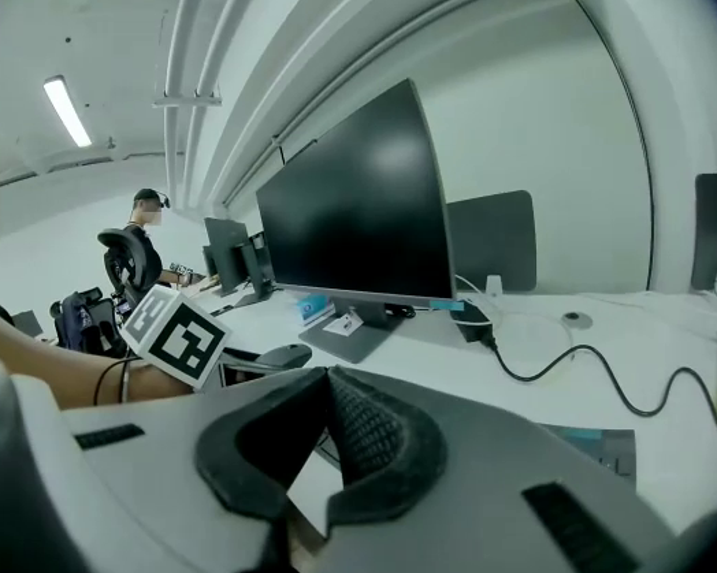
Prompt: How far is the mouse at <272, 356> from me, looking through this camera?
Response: The camera depth at the mouse at <272, 356> is 27.9 centimetres.

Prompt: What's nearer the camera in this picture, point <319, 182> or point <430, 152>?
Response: In the depth comparison of point <319, 182> and point <430, 152>, the closer one is point <430, 152>.

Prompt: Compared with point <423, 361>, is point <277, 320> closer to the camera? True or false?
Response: false

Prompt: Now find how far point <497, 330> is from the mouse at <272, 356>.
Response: Straight-line distance, the mouse at <272, 356> to point <497, 330>: 41.0 centimetres.

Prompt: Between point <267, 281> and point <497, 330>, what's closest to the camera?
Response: Comparing point <267, 281> and point <497, 330>, the smaller distance from the camera belongs to point <497, 330>.

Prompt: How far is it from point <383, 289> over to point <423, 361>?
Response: Measured point to point, point <383, 289> and point <423, 361> are 14.9 centimetres apart.

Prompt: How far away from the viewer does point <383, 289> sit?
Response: Point <383, 289> sits 34.7 centimetres from the camera.

